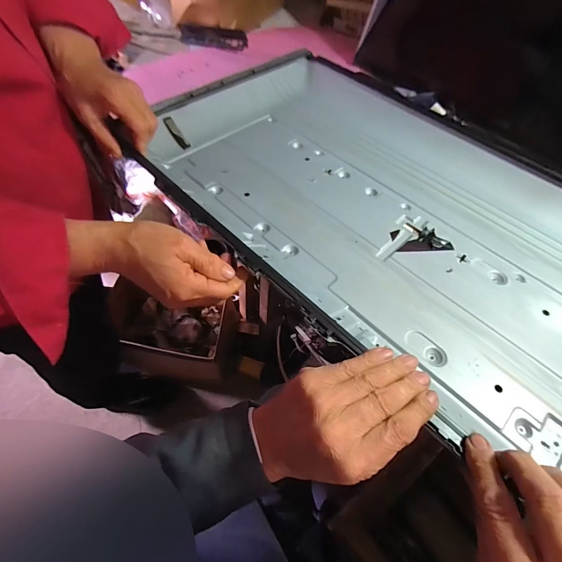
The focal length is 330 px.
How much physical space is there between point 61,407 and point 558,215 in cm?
130.1

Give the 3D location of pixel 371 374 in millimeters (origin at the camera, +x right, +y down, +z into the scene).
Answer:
(71, 73, 254)

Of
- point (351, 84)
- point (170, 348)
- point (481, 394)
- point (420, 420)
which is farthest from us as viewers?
point (170, 348)

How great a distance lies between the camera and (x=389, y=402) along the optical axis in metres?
0.238

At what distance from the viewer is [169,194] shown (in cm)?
38.5

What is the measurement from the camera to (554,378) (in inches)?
12.40

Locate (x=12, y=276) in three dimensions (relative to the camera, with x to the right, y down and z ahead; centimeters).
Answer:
(-21.4, -0.3, 25.9)

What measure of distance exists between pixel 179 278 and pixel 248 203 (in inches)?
7.22

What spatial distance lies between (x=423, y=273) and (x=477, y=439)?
0.188 m

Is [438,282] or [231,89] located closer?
[438,282]

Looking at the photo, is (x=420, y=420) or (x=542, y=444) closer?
(x=420, y=420)

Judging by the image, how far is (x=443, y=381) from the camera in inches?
12.10

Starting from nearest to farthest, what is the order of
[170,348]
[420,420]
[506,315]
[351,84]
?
1. [420,420]
2. [506,315]
3. [351,84]
4. [170,348]

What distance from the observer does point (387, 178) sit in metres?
0.473

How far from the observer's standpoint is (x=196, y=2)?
2.178ft

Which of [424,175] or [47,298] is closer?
[47,298]

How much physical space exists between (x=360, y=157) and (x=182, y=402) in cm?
95.3

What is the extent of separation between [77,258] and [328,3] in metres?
0.843

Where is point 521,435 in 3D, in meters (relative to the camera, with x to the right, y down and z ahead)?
(0.211, 0.136, 0.286)

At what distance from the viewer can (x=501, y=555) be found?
18.4 cm

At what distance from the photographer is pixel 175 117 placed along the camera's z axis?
0.497 metres

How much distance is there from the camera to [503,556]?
18.3 centimetres

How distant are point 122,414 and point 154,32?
1.085 metres
